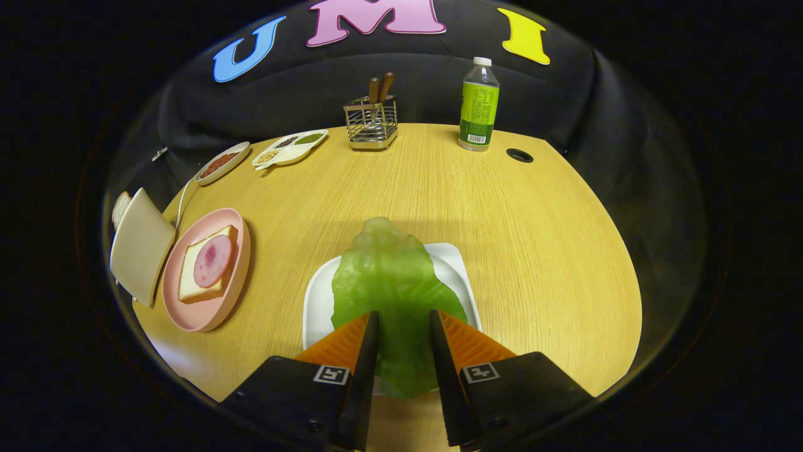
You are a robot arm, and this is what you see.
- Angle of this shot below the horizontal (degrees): 51°
